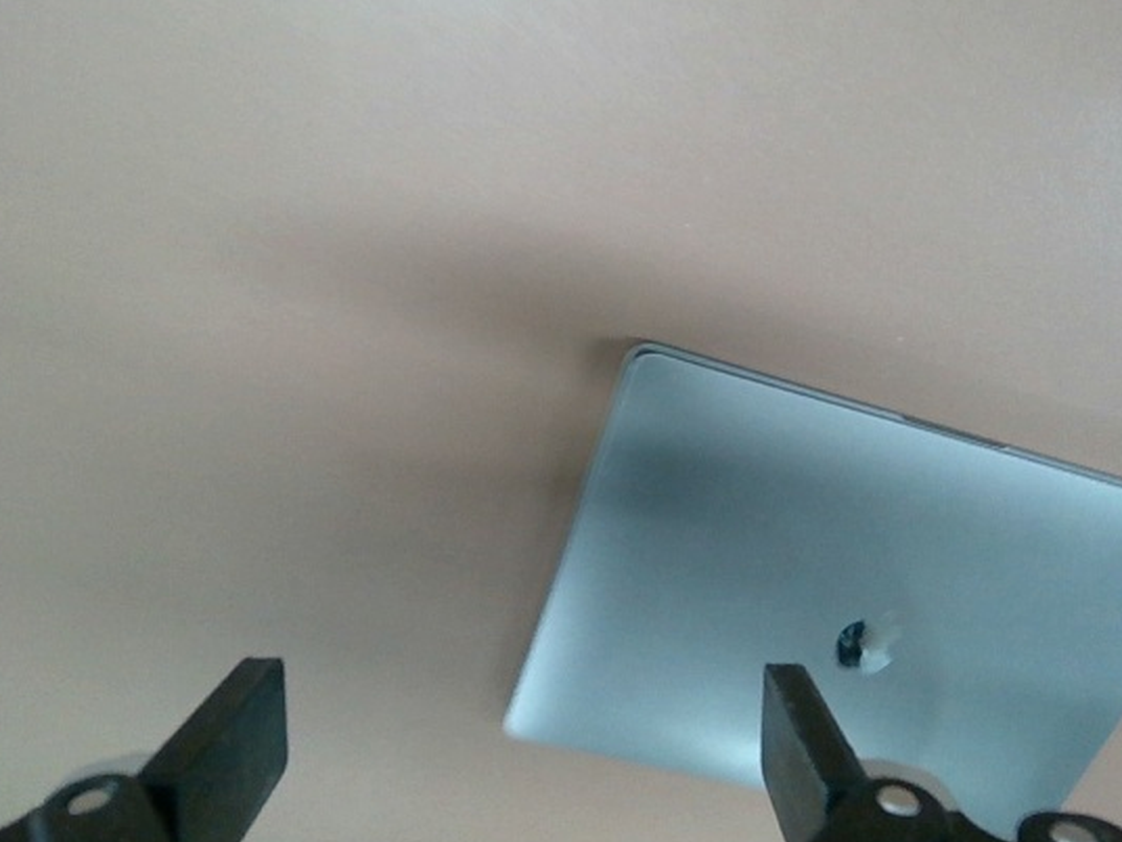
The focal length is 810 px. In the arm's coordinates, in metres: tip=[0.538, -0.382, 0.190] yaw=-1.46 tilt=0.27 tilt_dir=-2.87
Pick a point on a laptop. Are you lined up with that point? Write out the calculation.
Laptop: pixel (978, 597)
Spot straight below the gripper: (531, 359)
Error right in the image ≈ 0.211 m
Error up in the image ≈ -0.126 m
Image right, in the arm's axes = (cos(yaw), sin(yaw)) = (cos(-1.46), sin(-1.46)) = (0.111, -0.994)
Image up, in the arm's axes = (-sin(yaw), cos(yaw)) = (0.994, 0.111)
Move = error right × image right + error up × image up = 0.211 × (0.111, -0.994) + (-0.126) × (0.994, 0.111) = (-0.102, -0.224) m
Target = tip + move = (0.538, -0.382) + (-0.102, -0.224) = (0.436, -0.606) m
Length of the move = √((-0.102)² + (-0.224)²) = 0.246 m
Lined up (within 0.02 m)? 0.246 ≥ 0.02, so no
